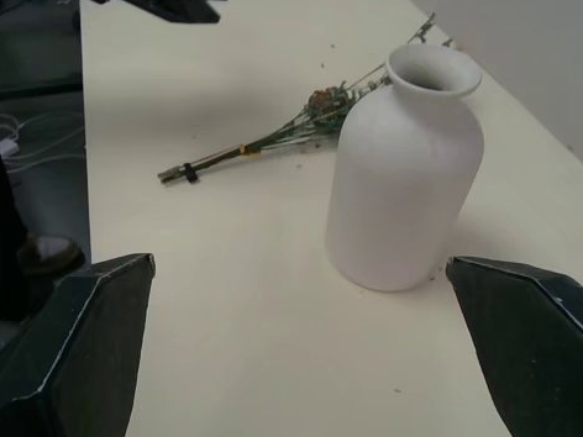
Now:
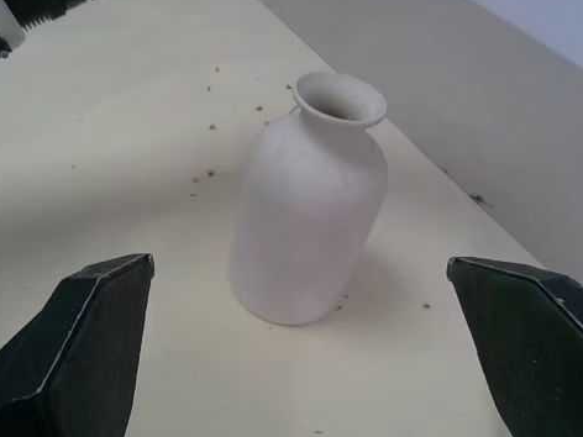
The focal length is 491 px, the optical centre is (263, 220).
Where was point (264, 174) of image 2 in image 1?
[356, 144]
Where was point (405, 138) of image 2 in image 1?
[528, 112]
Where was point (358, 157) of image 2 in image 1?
[448, 128]
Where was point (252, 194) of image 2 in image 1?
[345, 163]
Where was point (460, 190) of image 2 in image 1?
out of view
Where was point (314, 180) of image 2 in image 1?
[402, 150]
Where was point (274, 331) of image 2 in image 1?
[365, 295]
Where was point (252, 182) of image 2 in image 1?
[345, 151]
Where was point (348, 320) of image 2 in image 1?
[442, 291]
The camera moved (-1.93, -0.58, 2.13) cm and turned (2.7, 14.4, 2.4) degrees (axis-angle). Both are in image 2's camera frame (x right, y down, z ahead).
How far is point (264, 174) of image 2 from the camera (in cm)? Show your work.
Match in image 1: (356, 144)
Lens distortion: small
Without the rotation = (356, 144) rotated by (-2.7, -14.4, -2.4) degrees = (229, 167)
Parallax in x = 229 - 264 = -35 px
Pixels from centre = 229 - 263 = -34 px
Depth = (focal length × move right - pixels from centre × move ahead) / parallax = (491 × (-1.93) - (-34) × 2.13) / (-35) = (-947.63 - (-72.42)) / (-35) = -875.21 / (-35) = 25.0 cm
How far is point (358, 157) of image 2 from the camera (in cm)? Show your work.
Match in image 1: (448, 128)
Lens distortion: small
Without the rotation = (448, 128) rotated by (-2.7, -14.4, -2.4) degrees = (313, 152)
Parallax in x = 313 - 358 = -45 px
Pixels from centre = 313 - 263 = 50 px
Depth = (focal length × move right - pixels from centre × move ahead) / parallax = (491 × (-1.93) - 50 × 2.13) / (-45) = (-947.63 - 106.5) / (-45) = -1054.13 / (-45) = 23.4 cm
